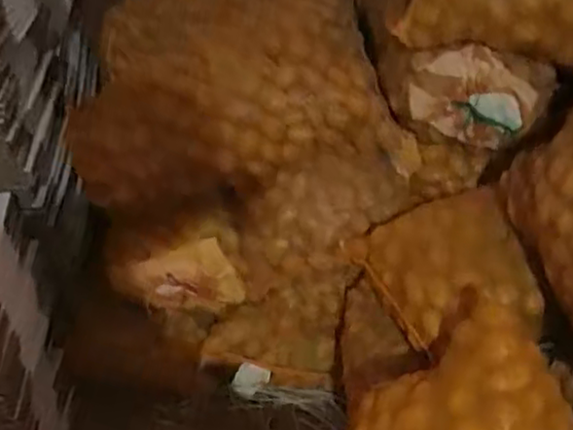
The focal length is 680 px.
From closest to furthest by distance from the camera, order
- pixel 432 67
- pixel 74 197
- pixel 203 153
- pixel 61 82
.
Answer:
pixel 432 67 < pixel 203 153 < pixel 74 197 < pixel 61 82

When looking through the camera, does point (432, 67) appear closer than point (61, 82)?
Yes

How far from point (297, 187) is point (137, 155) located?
0.401 metres

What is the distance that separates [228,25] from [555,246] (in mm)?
829

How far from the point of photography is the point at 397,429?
983 mm

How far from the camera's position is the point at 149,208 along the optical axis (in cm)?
160.4

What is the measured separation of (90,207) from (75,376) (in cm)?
40.1

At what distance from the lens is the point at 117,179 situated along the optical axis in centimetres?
165.6

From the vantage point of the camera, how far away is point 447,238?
133.2 centimetres

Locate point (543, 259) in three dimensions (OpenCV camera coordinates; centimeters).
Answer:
(42.0, 7.2, 108.5)

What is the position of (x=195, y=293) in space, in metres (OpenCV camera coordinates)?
(-0.203, 0.179, 1.546)

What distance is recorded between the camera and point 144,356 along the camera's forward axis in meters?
1.646

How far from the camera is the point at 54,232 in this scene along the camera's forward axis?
1658mm

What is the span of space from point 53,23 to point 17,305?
29.25 inches

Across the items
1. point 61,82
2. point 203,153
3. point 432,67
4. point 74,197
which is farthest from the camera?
point 61,82

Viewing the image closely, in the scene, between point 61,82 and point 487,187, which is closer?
point 487,187

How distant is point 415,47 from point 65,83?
37.26 inches

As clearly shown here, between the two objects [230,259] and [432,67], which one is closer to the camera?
[432,67]

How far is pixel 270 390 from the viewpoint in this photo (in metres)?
1.631

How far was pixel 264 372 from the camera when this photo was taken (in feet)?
5.347

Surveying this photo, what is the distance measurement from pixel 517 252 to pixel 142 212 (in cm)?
84.0

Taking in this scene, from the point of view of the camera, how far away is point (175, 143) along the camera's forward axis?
5.155 feet

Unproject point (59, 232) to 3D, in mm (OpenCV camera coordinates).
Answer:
(-525, 47, 1660)
